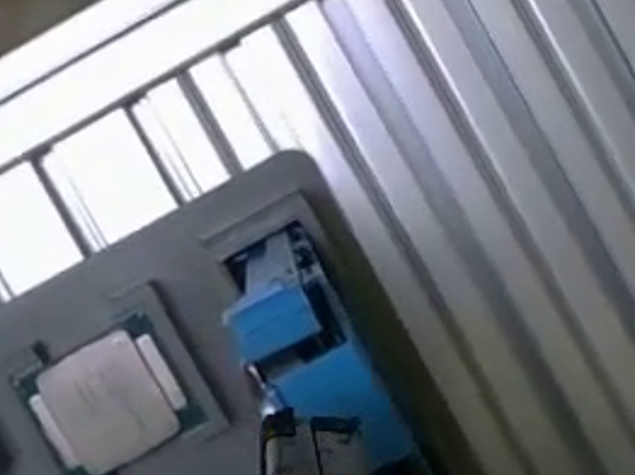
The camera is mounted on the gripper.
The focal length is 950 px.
Operator: Let me know whether the square silver processor chip at (107, 398) exceeds 9 cm in width.
Robot: No.
Operator: In this picture, how far from the camera is the square silver processor chip at (107, 398), in centimetres?
Robot: About 32.7 cm.
